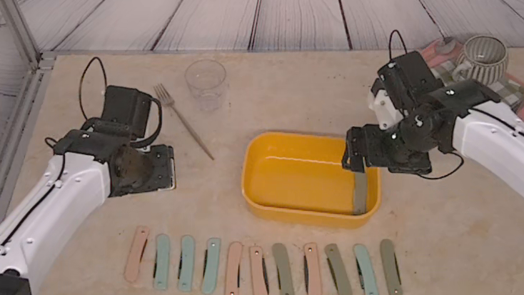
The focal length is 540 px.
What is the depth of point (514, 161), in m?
0.55
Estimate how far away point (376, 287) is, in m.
0.89
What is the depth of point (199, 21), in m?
1.21
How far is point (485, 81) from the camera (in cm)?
112.1
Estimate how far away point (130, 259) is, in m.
0.92
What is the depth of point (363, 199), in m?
0.98
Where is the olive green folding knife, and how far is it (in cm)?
(280, 261), 91.9 cm
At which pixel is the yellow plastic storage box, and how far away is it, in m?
(293, 179), 1.024 m
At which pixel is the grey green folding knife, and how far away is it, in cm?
(334, 260), 91.8 cm
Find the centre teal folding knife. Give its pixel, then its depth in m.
(367, 275), 0.892 m
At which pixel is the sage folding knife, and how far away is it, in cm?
(387, 250), 93.0 cm
